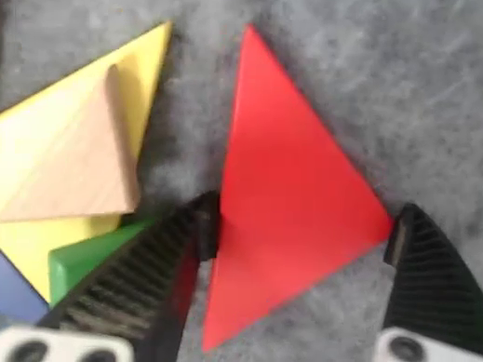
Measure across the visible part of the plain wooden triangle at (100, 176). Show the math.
Physical size ≈ 2.5 cm
Opposite edges: (53, 141), (137, 203)
Size in pixels = √((137 - 53)² + (203 - 141)²) = 104 px
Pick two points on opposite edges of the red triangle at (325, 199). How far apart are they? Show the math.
Physical size ≈ 4.3 cm
Opposite edges: (222, 187), (382, 207)
Size in pixels = √((382 - 222)² + (207 - 187)²) = 161 px
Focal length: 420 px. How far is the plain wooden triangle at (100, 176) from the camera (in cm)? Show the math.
Distance from the camera = focal length × physical size / size in pixels = 420 × 2.5 / 104 = 10.1 cm
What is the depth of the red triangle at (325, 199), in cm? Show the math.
Distance from the camera = focal length × physical size / size in pixels = 420 × 4.3 / 161 = 11.2 cm
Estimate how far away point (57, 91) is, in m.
0.101
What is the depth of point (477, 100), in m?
0.108
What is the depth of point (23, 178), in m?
0.109
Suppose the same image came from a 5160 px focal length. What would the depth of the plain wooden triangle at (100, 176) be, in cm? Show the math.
Distance from the camera = focal length × physical size / size in pixels = 5160 × 2.5 / 104 = 124.0 cm
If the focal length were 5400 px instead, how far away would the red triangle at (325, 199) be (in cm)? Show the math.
Distance from the camera = focal length × physical size / size in pixels = 5400 × 4.3 / 161 = 144.2 cm
